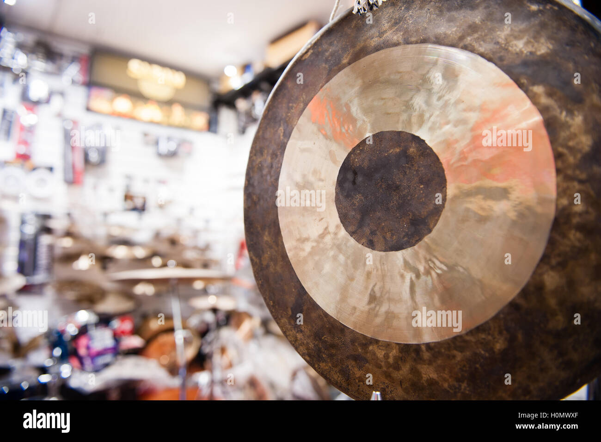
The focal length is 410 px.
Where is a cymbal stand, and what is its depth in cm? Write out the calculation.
Position in the image: (178, 335)
Endpoints: (174, 277), (184, 399)
Size in pixels = sqrt((184 - 174)**2 + (399 - 277)**2) = 122 px
Physical size ~ 45.1 cm
Distance = focal length * physical size / size in pixels = 410 * 45.1 / 122 = 151.6 cm
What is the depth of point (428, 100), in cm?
55.6
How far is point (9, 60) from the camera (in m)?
1.99
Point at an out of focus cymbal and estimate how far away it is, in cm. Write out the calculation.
Position in the image: (169, 274)
Endpoints: (107, 275), (229, 275)
Size in pixels = 229 - 107 = 122 px
Physical size ~ 44.4 cm
Distance = focal length * physical size / size in pixels = 410 * 44.4 / 122 = 149.2 cm
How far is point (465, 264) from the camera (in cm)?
53.6
